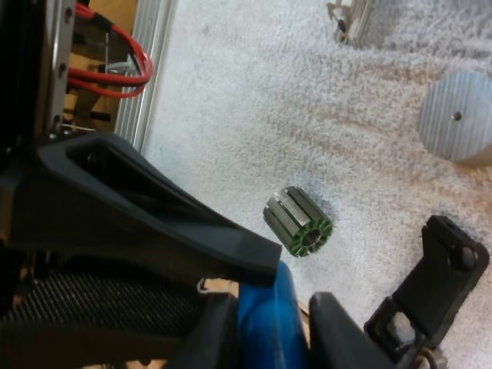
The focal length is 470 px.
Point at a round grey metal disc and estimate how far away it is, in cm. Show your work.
Position in the image: (457, 108)
Opposite edges: (455, 72), (455, 161)
Apparent span = 161 - 72 = 89 px
Actual span: about 4.9 cm
Distance = focal length * actual span / apparent span = 470 * 4.9 / 89 = 25.9 cm
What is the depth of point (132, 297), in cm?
14.7
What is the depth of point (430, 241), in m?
0.28
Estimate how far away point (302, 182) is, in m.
0.39
